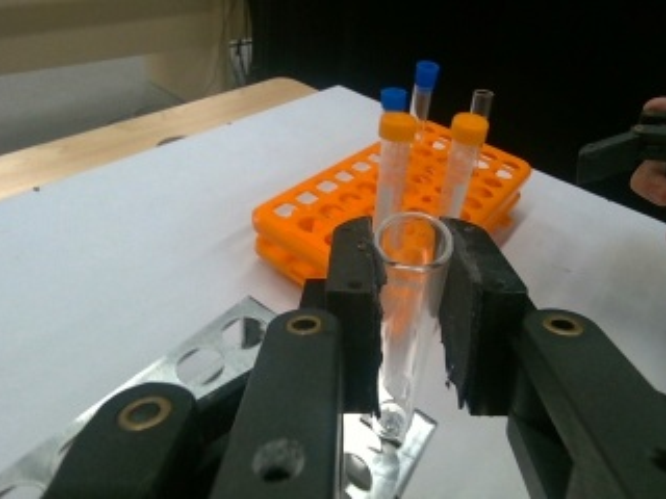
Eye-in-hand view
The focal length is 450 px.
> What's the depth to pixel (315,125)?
I'd estimate 52.1 cm.
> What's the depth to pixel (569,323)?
I'd estimate 7.3 cm.
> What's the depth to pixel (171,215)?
I'd estimate 36.8 cm.
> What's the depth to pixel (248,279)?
I'd estimate 32.4 cm.
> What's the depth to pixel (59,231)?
I'd estimate 34.0 cm.
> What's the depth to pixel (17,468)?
I'd estimate 14.6 cm.
